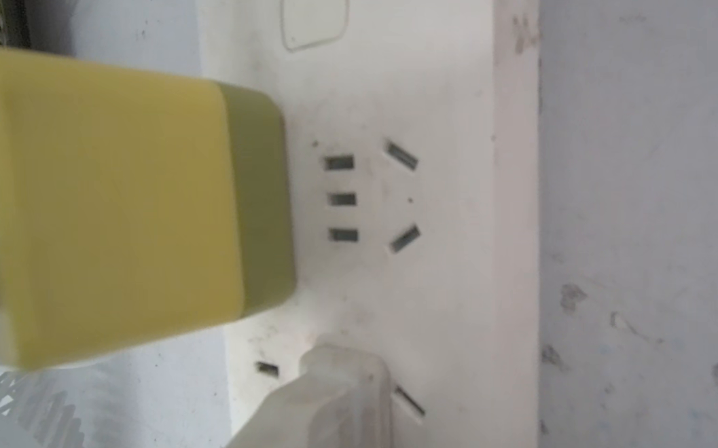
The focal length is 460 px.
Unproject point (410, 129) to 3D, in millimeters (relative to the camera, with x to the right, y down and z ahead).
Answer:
(9, -14, 77)

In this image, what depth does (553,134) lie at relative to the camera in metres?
0.087

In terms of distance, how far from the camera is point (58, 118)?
7.3cm

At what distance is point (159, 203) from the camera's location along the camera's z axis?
8.1 cm

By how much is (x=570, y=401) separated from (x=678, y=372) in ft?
0.073

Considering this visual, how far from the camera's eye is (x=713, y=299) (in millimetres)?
69

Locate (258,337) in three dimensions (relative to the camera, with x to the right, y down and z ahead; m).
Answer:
(-0.021, 0.024, 0.107)

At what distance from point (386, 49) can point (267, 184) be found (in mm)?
34

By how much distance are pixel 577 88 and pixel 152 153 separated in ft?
0.244

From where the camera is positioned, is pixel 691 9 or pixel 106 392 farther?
pixel 106 392

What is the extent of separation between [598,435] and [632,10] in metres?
0.077

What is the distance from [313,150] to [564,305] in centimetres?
5.8

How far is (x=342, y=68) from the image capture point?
85 mm

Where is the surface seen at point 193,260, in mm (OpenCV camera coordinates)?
(-27, 6, 84)

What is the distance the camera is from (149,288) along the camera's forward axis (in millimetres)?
79

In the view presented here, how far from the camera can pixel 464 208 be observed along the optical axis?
72mm

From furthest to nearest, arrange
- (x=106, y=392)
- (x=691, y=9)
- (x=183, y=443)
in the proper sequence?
(x=106, y=392) > (x=183, y=443) > (x=691, y=9)

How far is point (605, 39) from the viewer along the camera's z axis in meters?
0.080

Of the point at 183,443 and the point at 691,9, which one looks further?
the point at 183,443

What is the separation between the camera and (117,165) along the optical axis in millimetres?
77

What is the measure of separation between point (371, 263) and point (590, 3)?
61 mm

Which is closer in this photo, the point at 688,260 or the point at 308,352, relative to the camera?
the point at 688,260

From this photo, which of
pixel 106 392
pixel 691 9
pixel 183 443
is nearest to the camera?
pixel 691 9
